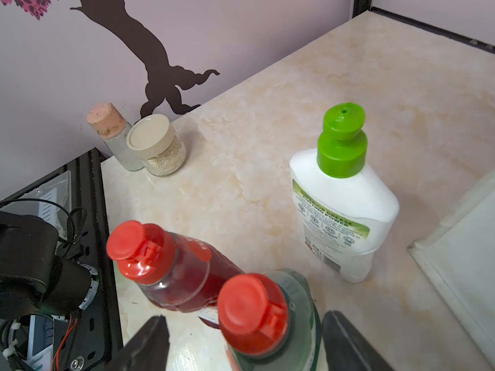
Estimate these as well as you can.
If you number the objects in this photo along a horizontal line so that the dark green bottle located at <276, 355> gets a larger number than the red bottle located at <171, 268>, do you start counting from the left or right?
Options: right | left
left
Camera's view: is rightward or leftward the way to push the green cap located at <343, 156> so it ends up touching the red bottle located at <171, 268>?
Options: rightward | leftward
leftward
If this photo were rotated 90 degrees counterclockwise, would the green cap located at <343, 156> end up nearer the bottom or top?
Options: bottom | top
top
